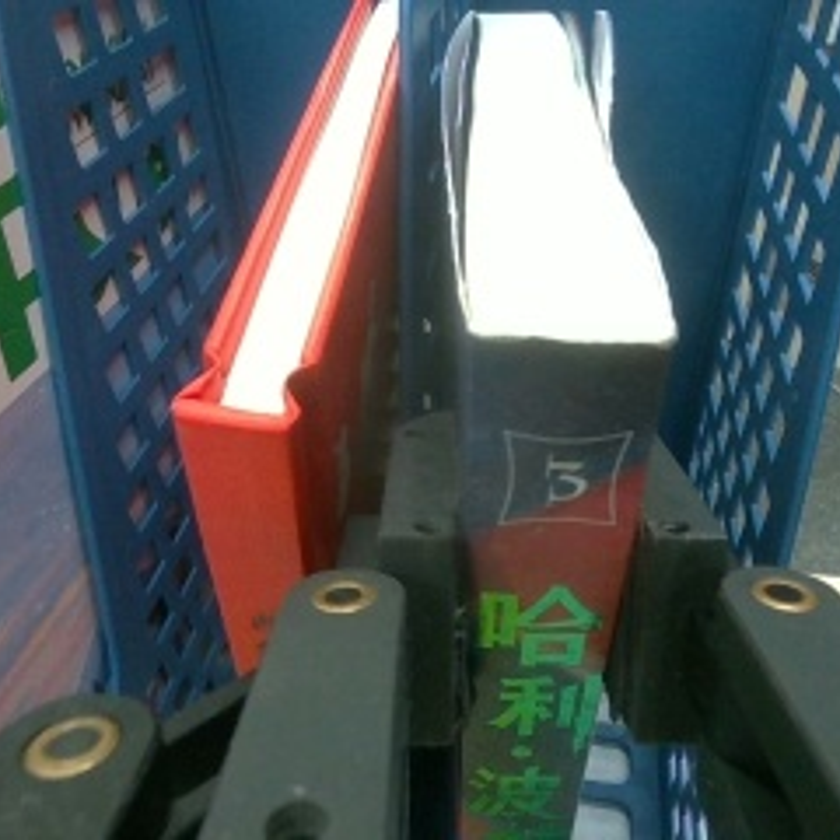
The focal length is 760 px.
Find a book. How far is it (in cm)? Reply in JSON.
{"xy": [586, 393], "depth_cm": 6.6}
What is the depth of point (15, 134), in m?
0.155
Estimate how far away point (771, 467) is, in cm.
17.5
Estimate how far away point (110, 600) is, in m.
0.203
